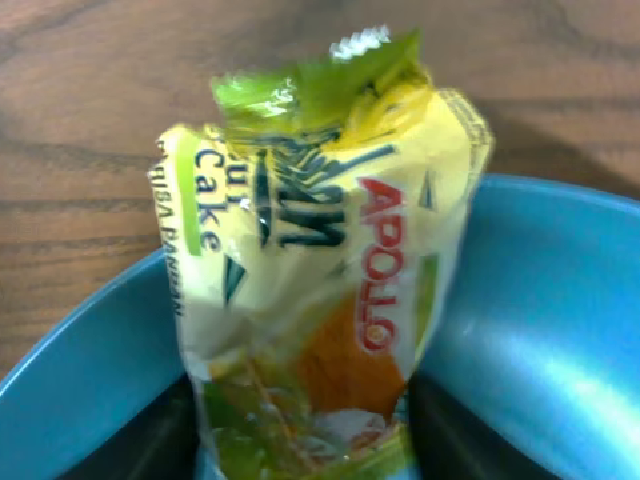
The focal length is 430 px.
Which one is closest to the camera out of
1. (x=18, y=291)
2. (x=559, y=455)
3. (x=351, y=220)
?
(x=351, y=220)

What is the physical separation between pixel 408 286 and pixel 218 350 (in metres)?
0.032

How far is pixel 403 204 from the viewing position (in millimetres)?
67

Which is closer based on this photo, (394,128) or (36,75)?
(394,128)

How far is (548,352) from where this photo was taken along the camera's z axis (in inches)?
4.24

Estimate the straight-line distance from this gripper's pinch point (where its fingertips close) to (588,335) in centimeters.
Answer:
6.9

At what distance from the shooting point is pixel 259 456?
0.248ft

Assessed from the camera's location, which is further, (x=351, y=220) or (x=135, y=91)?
(x=135, y=91)

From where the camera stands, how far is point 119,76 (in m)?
0.144

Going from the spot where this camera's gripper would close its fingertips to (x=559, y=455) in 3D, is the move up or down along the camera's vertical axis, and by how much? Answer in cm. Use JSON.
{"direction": "down", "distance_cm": 1.9}

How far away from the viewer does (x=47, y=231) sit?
0.134 meters

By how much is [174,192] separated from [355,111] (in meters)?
0.036

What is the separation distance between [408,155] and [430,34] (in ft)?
0.306

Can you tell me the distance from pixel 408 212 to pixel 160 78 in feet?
0.372

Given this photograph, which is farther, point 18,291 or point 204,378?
point 18,291

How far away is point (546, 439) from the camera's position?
11.0cm

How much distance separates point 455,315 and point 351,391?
0.160 ft

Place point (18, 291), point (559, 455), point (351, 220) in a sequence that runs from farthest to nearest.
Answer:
point (18, 291), point (559, 455), point (351, 220)

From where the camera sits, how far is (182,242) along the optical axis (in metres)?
0.066

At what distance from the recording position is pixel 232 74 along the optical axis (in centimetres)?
14.3

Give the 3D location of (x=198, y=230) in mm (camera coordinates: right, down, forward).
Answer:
(-19, -2, 66)

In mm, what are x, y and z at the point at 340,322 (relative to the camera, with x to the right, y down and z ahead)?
(3, 13, 69)

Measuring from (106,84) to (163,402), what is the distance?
0.378ft

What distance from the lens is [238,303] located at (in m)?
0.066

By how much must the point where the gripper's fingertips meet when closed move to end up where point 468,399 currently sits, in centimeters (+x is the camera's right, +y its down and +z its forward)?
(4.3, 0.7, 1.8)

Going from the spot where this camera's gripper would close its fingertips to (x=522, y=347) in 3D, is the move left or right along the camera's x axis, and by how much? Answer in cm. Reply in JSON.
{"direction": "right", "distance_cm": 5.5}

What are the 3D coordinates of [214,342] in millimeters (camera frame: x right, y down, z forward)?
(-17, 16, 68)
